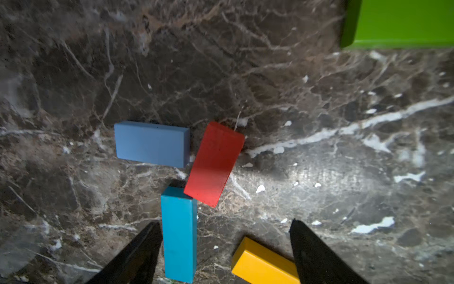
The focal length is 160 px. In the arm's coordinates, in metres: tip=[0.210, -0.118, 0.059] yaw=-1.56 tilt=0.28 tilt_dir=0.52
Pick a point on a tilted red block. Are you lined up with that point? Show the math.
Tilted red block: pixel (214, 163)
Spot straight below the gripper: (230, 185)
Offset right in the picture ≈ -0.011 m
Offset up in the picture ≈ 0.025 m
Picture right, in the arm's axes = (cos(yaw), sin(yaw)) = (cos(-1.56), sin(-1.56)) = (0.011, -1.000)
Picture up, in the arm's axes = (-sin(yaw), cos(yaw)) = (1.000, 0.011)
Move = offset right × picture right + offset up × picture up = -0.011 × (0.011, -1.000) + 0.025 × (1.000, 0.011) = (0.025, 0.011) m
New position = tip + move = (0.210, -0.118) + (0.025, 0.011) = (0.235, -0.107) m
Length of the move = √(0.025² + 0.011²) = 0.027 m
Lined up (within 0.02 m)? 0.027 ≥ 0.02, so no
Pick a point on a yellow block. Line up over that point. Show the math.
Yellow block: pixel (264, 265)
Spot straight below the gripper: (230, 185)
Offset right in the picture ≈ 0.031 m
Offset up in the picture ≈ -0.063 m
Picture right, in the arm's axes = (cos(yaw), sin(yaw)) = (cos(-1.56), sin(-1.56)) = (0.011, -1.000)
Picture up, in the arm's axes = (-sin(yaw), cos(yaw)) = (1.000, 0.011)
Move = offset right × picture right + offset up × picture up = 0.031 × (0.011, -1.000) + (-0.063) × (1.000, 0.011) = (-0.063, -0.032) m
New position = tip + move = (0.210, -0.118) + (-0.063, -0.032) = (0.147, -0.150) m
Length of the move = √((-0.063)² + (-0.032)²) = 0.071 m
Lined up before moving (within 0.02 m)? 0.071 ≥ 0.02, so no
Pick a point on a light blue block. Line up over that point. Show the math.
Light blue block: pixel (151, 144)
Spot straight below the gripper: (230, 185)
Offset right in the picture ≈ -0.063 m
Offset up in the picture ≈ 0.038 m
Picture right, in the arm's axes = (cos(yaw), sin(yaw)) = (cos(-1.56), sin(-1.56)) = (0.011, -1.000)
Picture up, in the arm's axes = (-sin(yaw), cos(yaw)) = (1.000, 0.011)
Move = offset right × picture right + offset up × picture up = -0.063 × (0.011, -1.000) + 0.038 × (1.000, 0.011) = (0.037, 0.063) m
New position = tip + move = (0.210, -0.118) + (0.037, 0.063) = (0.247, -0.055) m
Length of the move = √(0.037² + 0.063²) = 0.073 m
Lined up before moving (within 0.02 m)? 0.073 ≥ 0.02, so no
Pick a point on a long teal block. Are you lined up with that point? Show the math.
Long teal block: pixel (179, 233)
Spot straight below the gripper: (230, 185)
Offset right in the picture ≈ -0.045 m
Offset up in the picture ≈ -0.043 m
Picture right, in the arm's axes = (cos(yaw), sin(yaw)) = (cos(-1.56), sin(-1.56)) = (0.011, -1.000)
Picture up, in the arm's axes = (-sin(yaw), cos(yaw)) = (1.000, 0.011)
Move = offset right × picture right + offset up × picture up = -0.045 × (0.011, -1.000) + (-0.043) × (1.000, 0.011) = (-0.043, 0.045) m
New position = tip + move = (0.210, -0.118) + (-0.043, 0.045) = (0.167, -0.073) m
Length of the move = √((-0.043)² + 0.045²) = 0.062 m
Lined up (within 0.02 m)? 0.062 ≥ 0.02, so no
